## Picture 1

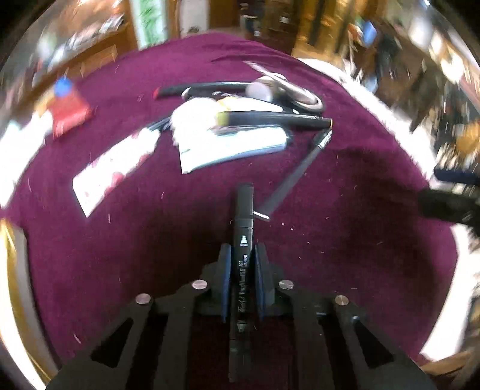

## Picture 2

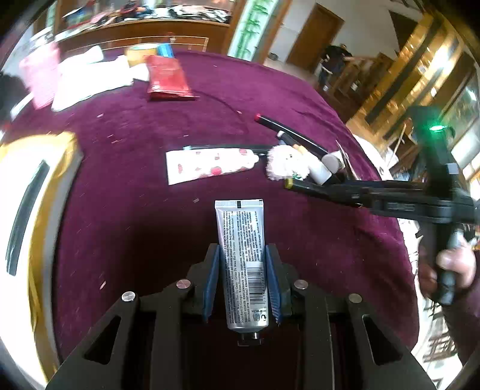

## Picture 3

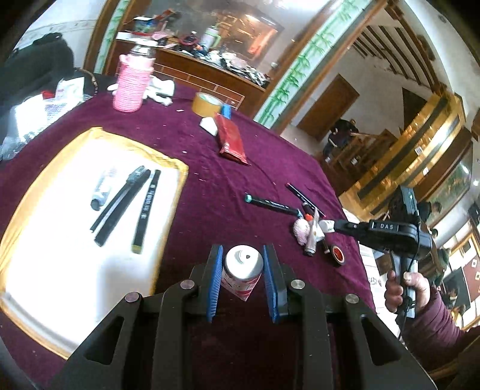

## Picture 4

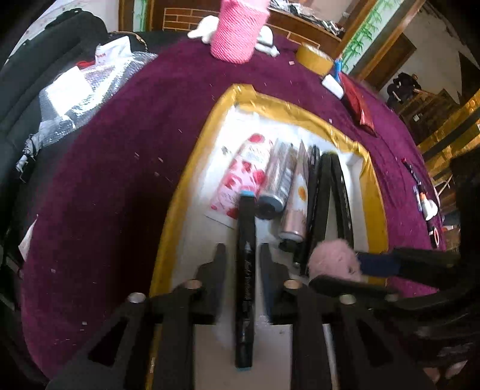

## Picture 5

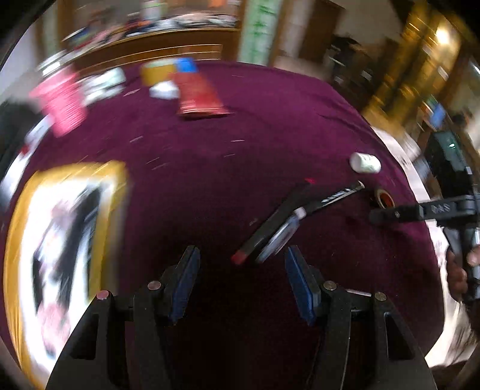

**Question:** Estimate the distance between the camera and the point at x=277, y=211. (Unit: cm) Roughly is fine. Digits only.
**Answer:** 21

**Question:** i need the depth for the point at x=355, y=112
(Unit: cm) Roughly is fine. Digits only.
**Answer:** 42

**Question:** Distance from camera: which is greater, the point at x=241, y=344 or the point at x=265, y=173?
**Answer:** point at x=265, y=173

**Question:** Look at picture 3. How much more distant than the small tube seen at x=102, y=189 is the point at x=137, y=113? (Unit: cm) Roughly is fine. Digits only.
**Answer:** 18

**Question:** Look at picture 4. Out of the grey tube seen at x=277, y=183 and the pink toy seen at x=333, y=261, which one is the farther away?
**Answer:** grey tube

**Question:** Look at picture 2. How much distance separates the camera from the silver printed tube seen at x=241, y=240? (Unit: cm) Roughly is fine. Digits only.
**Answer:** 12

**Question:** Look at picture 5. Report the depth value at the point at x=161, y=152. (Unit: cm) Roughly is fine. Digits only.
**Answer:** 24

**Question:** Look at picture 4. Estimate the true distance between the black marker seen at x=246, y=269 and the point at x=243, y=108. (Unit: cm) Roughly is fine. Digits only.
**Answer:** 15

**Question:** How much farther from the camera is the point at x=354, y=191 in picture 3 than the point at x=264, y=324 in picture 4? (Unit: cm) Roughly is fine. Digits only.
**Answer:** 204

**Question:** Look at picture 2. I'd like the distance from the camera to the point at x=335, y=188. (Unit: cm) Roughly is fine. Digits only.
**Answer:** 19

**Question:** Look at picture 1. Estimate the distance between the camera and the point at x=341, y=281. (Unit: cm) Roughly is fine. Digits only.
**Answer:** 13

